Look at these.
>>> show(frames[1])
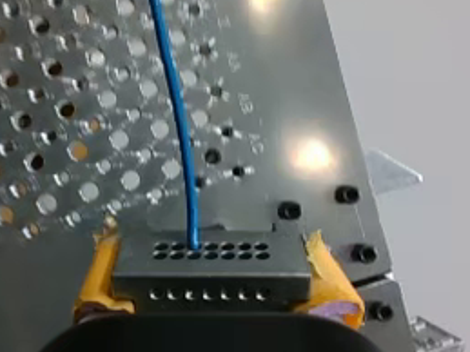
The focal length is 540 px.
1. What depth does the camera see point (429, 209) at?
The distance from the camera to point (429, 209) comes out to 11.7 inches.
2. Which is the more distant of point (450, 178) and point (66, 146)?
Between point (450, 178) and point (66, 146), the greater distance from the camera belongs to point (450, 178).
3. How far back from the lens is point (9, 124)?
The camera sees point (9, 124) at a depth of 9.6 inches.
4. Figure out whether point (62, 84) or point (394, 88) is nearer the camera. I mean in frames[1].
Measured from the camera, the closer of point (394, 88) and point (62, 84) is point (62, 84).
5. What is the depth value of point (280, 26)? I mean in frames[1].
The camera sees point (280, 26) at a depth of 10.4 inches.
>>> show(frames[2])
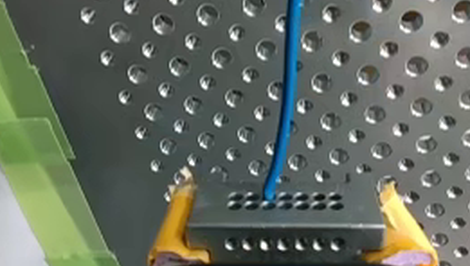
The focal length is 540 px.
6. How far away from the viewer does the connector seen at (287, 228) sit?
Seen from the camera, the connector seen at (287, 228) lies at a depth of 4.3 inches.
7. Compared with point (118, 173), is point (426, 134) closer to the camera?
Yep
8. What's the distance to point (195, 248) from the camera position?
Measured from the camera, point (195, 248) is 4.5 inches away.
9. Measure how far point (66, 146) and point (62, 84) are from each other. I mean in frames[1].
Point (62, 84) lies at a distance from point (66, 146) of about 1.1 inches.
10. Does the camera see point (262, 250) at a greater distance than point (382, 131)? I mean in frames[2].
Nope
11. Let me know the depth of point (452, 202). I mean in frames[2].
In camera coordinates, point (452, 202) has a depth of 10.2 inches.
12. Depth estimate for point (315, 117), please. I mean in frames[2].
From the look of it, point (315, 117) is 9.6 inches from the camera.
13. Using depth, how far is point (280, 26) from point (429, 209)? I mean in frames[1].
A string stretched from point (280, 26) to point (429, 209) would measure 4.9 inches.
